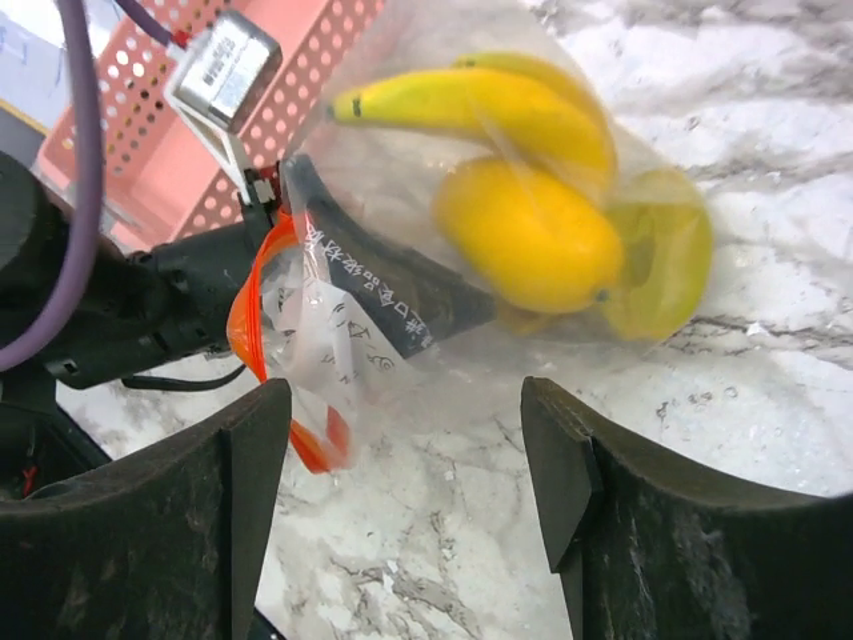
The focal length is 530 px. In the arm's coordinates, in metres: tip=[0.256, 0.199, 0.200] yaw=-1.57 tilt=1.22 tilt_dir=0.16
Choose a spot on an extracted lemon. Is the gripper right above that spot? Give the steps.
Extracted lemon: pixel (549, 254)
Going straight down, the gripper lands at: (536, 437)
Gap right in the picture: about 0.034 m
Gap up in the picture: about 0.064 m
Picture right, in the arm's axes = (cos(yaw), sin(yaw)) = (cos(-1.57), sin(-1.57)) = (0.001, -1.000)
Picture up, in the arm's axes = (-sin(yaw), cos(yaw)) = (1.000, 0.001)
Move = gap right * picture right + gap up * picture up = 0.034 * (0.001, -1.000) + 0.064 * (1.000, 0.001) = (0.064, -0.034) m
New position = tip + move = (0.256, 0.199) + (0.064, -0.034) = (0.320, 0.165) m
Distance to move = sqrt(0.064^2 + (-0.034)^2) = 0.072 m
Lined up (within 0.02 m)? 0.072 >= 0.02, so no
